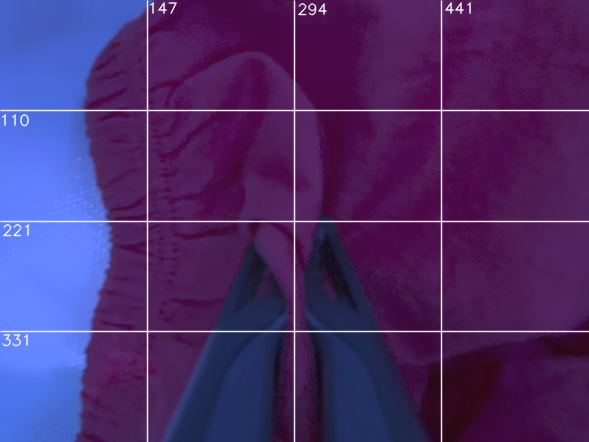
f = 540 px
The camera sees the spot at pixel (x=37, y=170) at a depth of 128 millimetres.
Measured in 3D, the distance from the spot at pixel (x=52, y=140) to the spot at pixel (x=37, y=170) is 8 millimetres.
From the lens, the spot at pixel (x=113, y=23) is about 125 millimetres away.
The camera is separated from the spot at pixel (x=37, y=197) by 131 millimetres.
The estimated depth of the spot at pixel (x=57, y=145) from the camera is 129 millimetres.
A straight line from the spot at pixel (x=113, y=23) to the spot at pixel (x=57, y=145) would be 32 millimetres long.
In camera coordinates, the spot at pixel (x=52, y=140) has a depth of 127 millimetres.
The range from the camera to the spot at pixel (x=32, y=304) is 137 millimetres.
